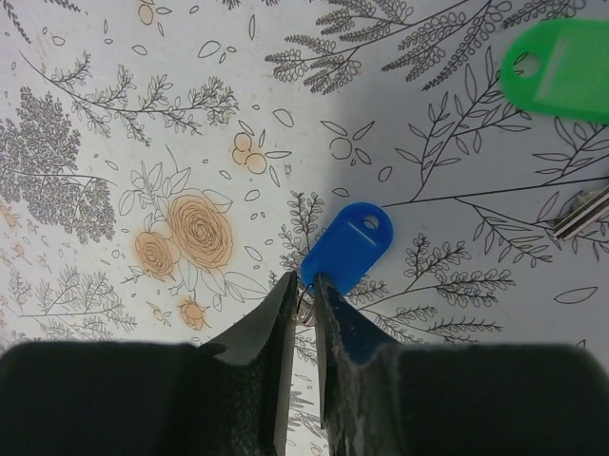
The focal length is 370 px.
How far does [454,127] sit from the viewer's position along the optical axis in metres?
0.111

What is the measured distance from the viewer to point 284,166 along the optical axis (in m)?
0.143

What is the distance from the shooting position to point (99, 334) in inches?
10.53

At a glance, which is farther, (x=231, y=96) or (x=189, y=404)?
(x=231, y=96)

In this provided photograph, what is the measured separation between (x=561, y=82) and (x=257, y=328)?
9.9 centimetres

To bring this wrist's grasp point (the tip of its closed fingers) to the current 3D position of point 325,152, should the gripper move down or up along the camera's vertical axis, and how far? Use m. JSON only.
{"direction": "up", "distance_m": 0.047}

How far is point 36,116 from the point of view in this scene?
0.200m

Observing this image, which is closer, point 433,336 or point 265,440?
point 265,440

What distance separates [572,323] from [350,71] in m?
0.108

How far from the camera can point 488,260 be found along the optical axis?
122 millimetres

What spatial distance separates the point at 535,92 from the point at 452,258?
2.20 inches

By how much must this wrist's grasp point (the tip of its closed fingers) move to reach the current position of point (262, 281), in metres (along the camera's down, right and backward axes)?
(0.004, -0.020, -0.023)

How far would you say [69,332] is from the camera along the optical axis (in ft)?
0.947

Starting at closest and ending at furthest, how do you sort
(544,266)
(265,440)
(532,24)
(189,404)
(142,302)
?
(189,404)
(265,440)
(532,24)
(544,266)
(142,302)

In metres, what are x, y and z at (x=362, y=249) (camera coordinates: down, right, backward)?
(0.006, 0.020, -0.135)

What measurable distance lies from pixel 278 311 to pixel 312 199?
5.5 cm

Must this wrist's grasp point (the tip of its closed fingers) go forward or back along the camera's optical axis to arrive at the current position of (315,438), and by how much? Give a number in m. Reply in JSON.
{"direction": "forward", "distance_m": 0.053}

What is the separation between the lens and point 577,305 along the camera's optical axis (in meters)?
0.115

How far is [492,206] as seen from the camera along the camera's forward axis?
0.378 feet

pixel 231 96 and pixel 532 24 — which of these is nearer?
pixel 532 24

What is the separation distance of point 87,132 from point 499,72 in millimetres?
185

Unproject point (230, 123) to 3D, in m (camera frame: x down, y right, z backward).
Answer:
(-0.043, -0.030, -0.146)

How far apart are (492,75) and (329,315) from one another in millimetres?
80

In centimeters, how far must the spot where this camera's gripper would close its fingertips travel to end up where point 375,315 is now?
3.2

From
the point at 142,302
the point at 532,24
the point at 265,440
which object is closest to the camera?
the point at 265,440

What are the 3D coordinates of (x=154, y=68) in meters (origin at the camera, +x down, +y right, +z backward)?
(-0.068, -0.063, -0.152)

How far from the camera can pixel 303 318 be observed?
168mm
